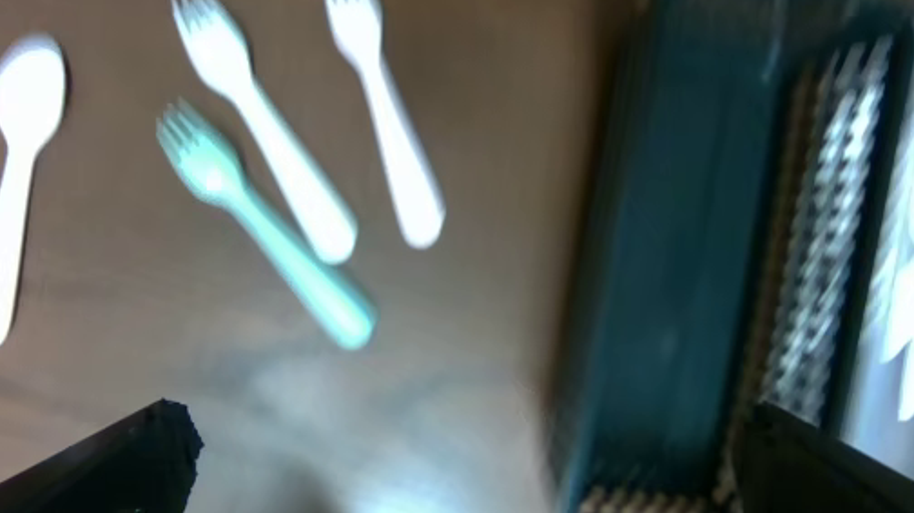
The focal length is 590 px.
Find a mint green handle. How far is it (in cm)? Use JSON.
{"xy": [334, 300], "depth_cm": 32.3}
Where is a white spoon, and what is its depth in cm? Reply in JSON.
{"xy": [28, 87], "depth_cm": 30.0}
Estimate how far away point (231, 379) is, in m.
0.323
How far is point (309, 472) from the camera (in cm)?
33.0
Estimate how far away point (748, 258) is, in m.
0.344
